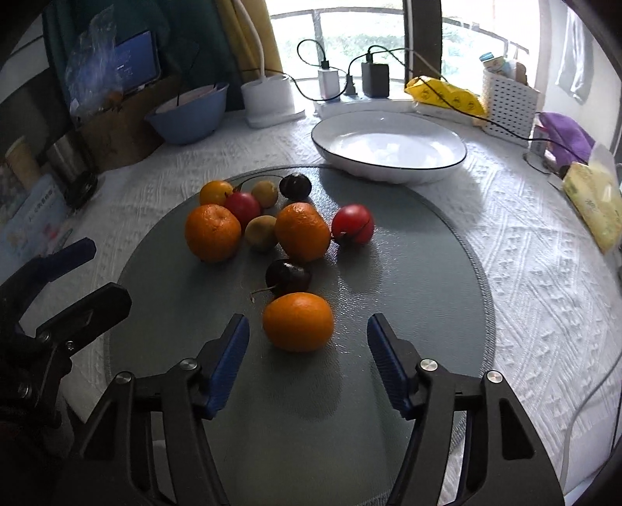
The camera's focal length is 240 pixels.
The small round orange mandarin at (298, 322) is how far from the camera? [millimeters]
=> Close to 107 millimeters.
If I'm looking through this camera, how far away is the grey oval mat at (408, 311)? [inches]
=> Estimated at 5.3 inches.
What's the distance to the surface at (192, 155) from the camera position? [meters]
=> About 0.321 meters.
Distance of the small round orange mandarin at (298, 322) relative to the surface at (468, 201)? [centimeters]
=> Just about 20.0 centimeters.
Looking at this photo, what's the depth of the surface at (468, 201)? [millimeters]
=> Approximately 191 millimeters.
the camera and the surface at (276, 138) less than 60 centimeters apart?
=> Yes
